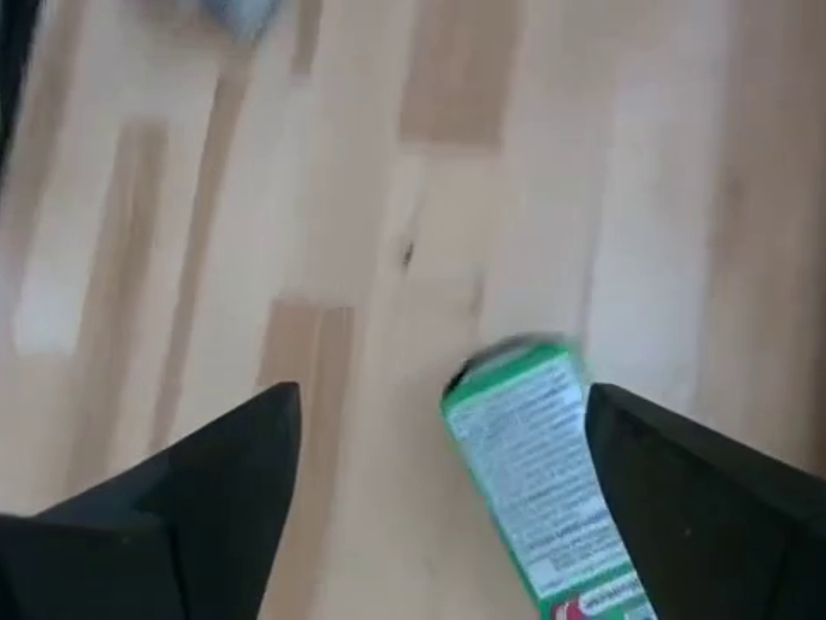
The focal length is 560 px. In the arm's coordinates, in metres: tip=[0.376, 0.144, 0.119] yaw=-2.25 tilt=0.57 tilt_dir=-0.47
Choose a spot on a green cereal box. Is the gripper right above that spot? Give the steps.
Green cereal box: pixel (517, 393)
Where the gripper would land: (453, 412)
Gap right in the image: about 0.017 m
Gap up in the image: about 0.005 m
Image right, in the arm's axes = (cos(yaw), sin(yaw)) = (cos(-2.25), sin(-2.25)) = (-0.628, -0.778)
Image up, in the arm's axes = (-sin(yaw), cos(yaw)) = (0.778, -0.628)
Move = gap right * image right + gap up * image up = 0.017 * (-0.628, -0.778) + 0.005 * (0.778, -0.628) = (-0.007, -0.016) m
New position = tip + move = (0.376, 0.144) + (-0.007, -0.016) = (0.369, 0.128) m
Distance to move = sqrt((-0.007)^2 + (-0.016)^2) = 0.017 m
Lined up (within 0.02 m)? 0.017 < 0.02, so yes
